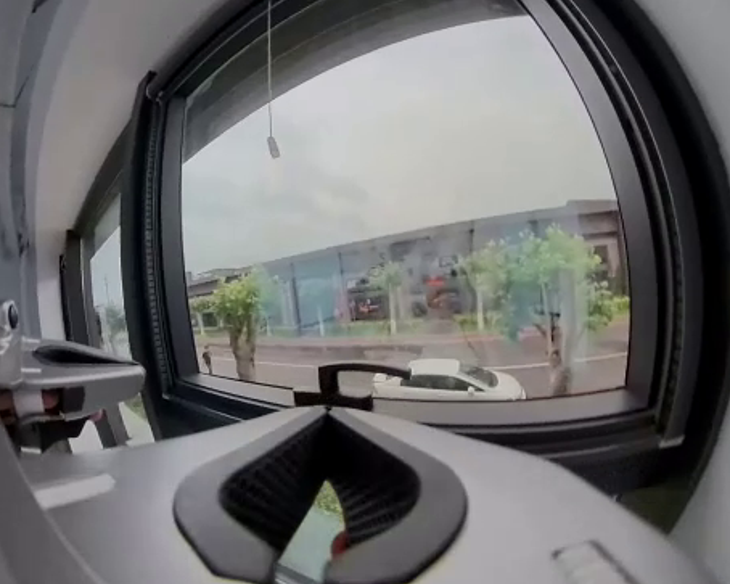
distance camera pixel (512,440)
20.8 centimetres

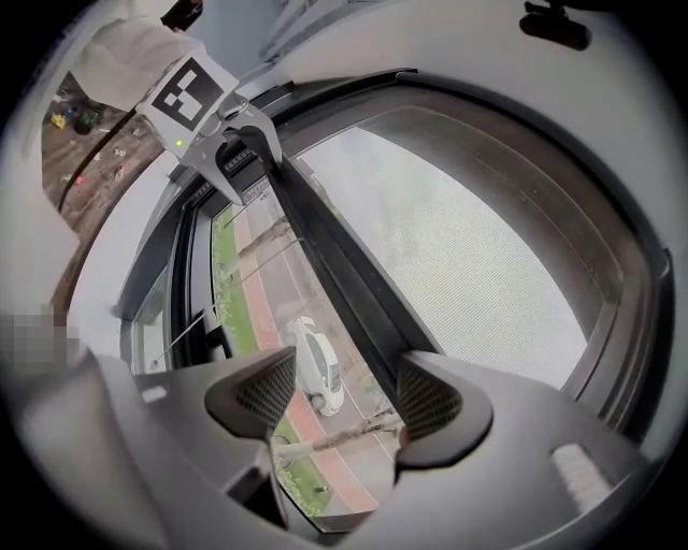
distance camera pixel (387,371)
9.0 centimetres

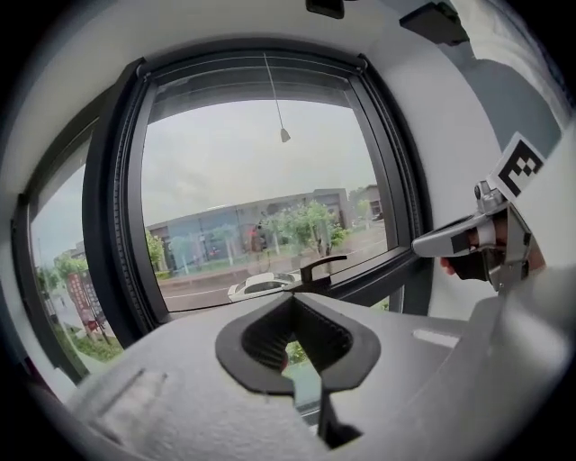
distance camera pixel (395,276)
31.8 centimetres

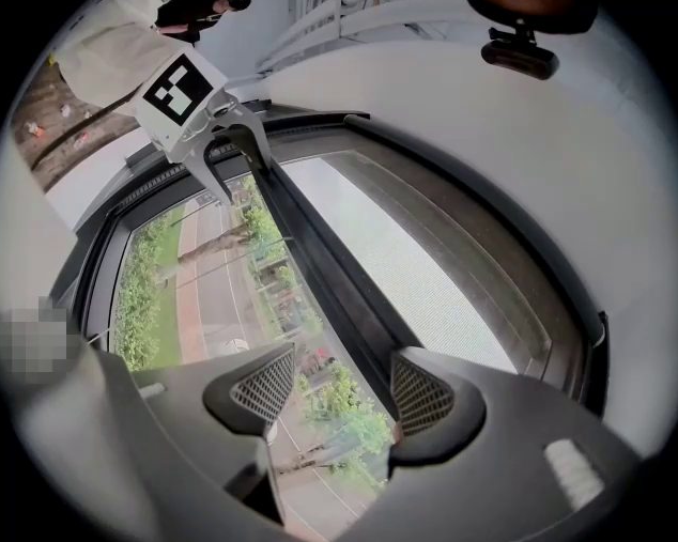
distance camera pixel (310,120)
34.5 centimetres

